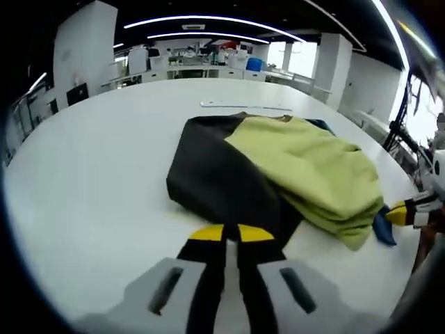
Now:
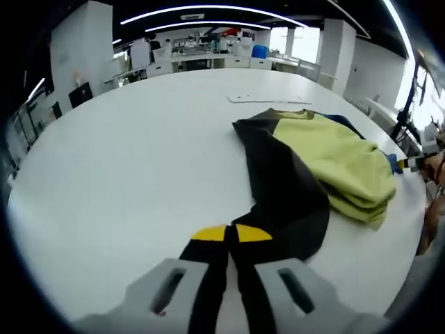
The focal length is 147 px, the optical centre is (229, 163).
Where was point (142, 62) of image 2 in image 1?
[138, 68]
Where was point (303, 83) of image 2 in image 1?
[288, 92]
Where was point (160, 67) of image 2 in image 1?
[155, 75]
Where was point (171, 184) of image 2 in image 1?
[116, 176]
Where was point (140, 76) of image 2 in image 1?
[137, 82]
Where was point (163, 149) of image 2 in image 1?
[121, 146]
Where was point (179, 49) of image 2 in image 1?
[178, 59]
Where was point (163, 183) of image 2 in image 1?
[111, 174]
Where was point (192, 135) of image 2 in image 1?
[151, 134]
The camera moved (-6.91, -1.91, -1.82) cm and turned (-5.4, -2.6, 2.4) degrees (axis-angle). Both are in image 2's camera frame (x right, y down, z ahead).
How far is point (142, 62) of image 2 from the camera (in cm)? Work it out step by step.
In image 1: (138, 68)
Lens distortion: too large to triangulate
Depth ≈ 146.5 cm
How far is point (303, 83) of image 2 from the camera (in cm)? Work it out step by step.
In image 1: (288, 92)
Lens distortion: too large to triangulate
Depth ≈ 68.3 cm
